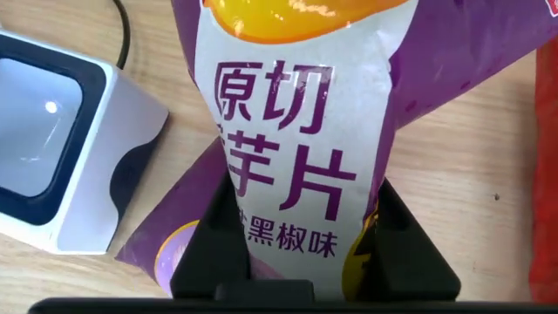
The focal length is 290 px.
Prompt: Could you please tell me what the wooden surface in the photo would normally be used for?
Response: It is normally used as a tabletop for placing things on.

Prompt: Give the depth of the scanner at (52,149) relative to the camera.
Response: 154 mm

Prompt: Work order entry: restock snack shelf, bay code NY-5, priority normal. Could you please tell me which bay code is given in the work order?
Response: NY-5

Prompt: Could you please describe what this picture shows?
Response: A gripper's dark jaws are holding a purple and white snack bag printed with Chinese text above a light wooden surface, with a white and black device to the left and something red at the right edge.

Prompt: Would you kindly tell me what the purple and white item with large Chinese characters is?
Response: A bag of taro chips.

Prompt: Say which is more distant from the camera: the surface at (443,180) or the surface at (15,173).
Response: the surface at (443,180)

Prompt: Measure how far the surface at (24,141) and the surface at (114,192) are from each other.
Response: 54 mm

